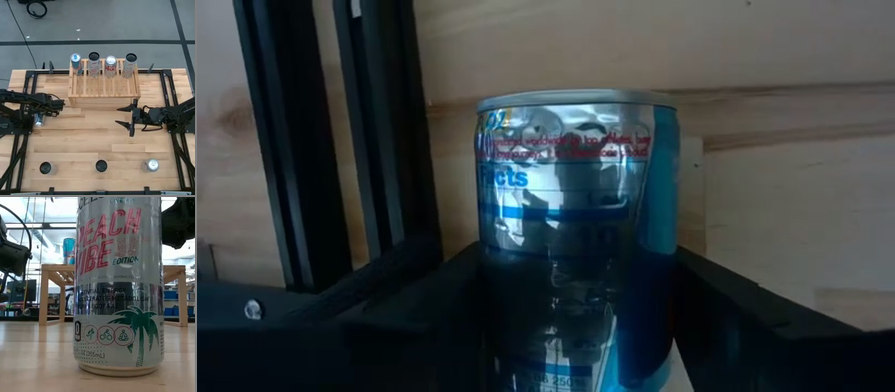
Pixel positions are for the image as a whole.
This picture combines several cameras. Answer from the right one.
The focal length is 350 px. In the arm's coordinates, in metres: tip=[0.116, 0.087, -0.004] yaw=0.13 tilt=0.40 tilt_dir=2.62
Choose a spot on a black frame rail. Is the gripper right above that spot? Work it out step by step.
Black frame rail: pixel (372, 142)
Going straight down, the gripper lands at: (581, 261)
Gap right in the picture ≈ -0.078 m
Gap up in the picture ≈ 0.037 m
Picture right, in the arm's axes = (cos(yaw), sin(yaw)) = (cos(0.13), sin(0.13)) = (0.992, 0.130)
Picture up, in the arm's axes = (-sin(yaw), cos(yaw)) = (-0.130, 0.992)
Move = gap right × picture right + gap up × picture up = -0.078 × (0.992, 0.130) + 0.037 × (-0.130, 0.992) = (-0.082, 0.027) m
Target = tip + move = (0.116, 0.087) + (-0.082, 0.027) = (0.034, 0.114) m
Distance to move = √((-0.082)² + 0.027²) = 0.086 m
Lined up (within 0.02 m)? 0.086 ≥ 0.02, so no
